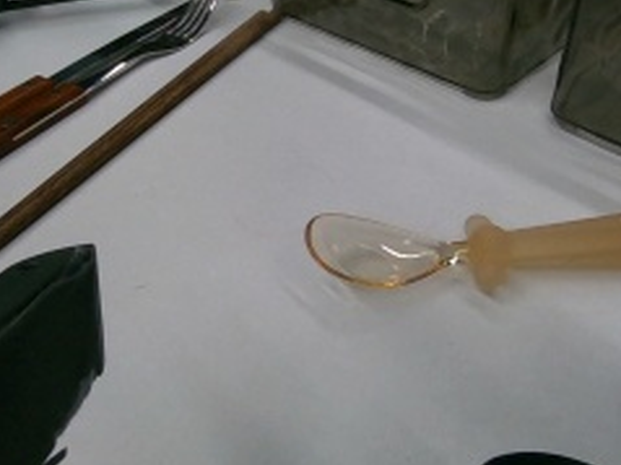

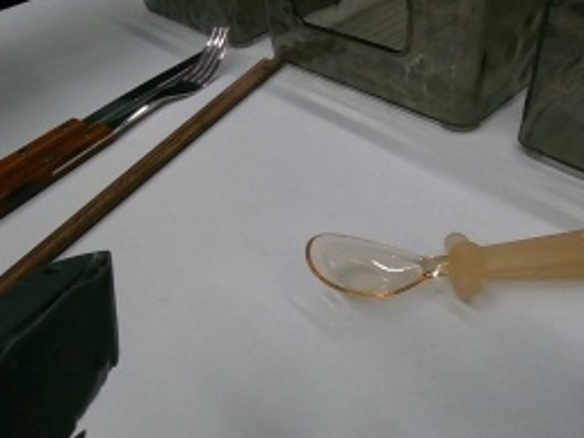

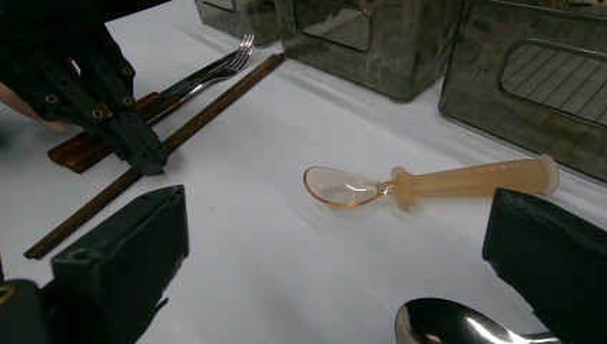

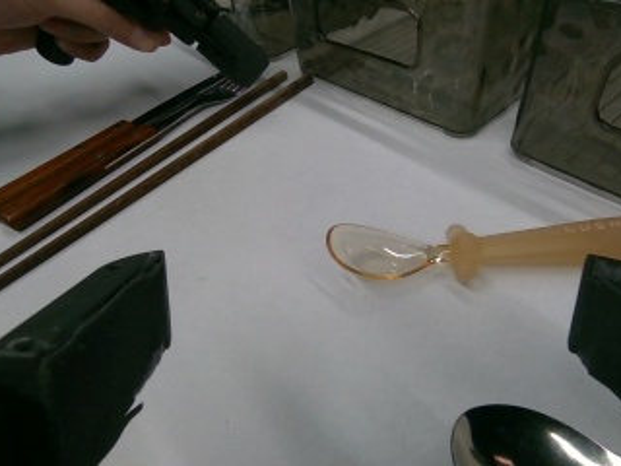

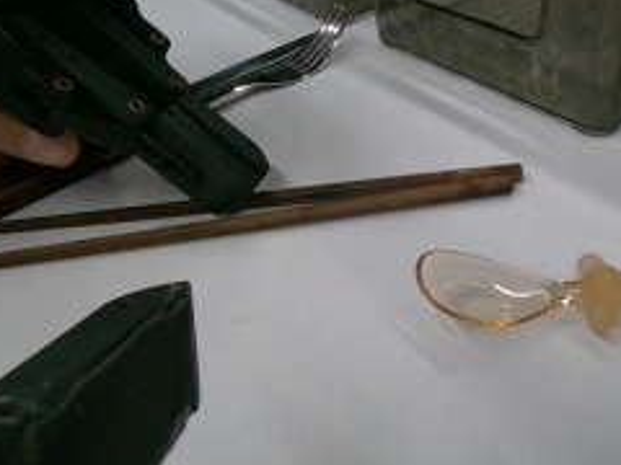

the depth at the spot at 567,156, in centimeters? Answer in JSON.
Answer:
{"result_cm": 21.0}
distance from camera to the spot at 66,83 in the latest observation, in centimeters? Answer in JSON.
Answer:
{"result_cm": 20.5}
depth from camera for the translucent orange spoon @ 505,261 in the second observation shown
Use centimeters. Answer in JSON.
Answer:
{"result_cm": 16.6}
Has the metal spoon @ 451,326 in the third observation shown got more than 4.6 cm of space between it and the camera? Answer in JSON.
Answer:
{"result": true}
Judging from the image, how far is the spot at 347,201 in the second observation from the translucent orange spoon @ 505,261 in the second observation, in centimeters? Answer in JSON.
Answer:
{"result_cm": 7.0}
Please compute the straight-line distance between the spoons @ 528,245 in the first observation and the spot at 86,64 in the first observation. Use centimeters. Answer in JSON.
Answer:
{"result_cm": 23.6}
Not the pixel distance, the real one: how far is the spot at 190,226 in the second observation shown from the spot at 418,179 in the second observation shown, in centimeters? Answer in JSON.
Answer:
{"result_cm": 10.2}
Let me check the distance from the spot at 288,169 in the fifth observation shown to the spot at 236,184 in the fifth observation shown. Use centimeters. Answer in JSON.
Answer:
{"result_cm": 3.4}
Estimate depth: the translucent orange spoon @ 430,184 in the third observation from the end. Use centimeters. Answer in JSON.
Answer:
{"result_cm": 16.7}
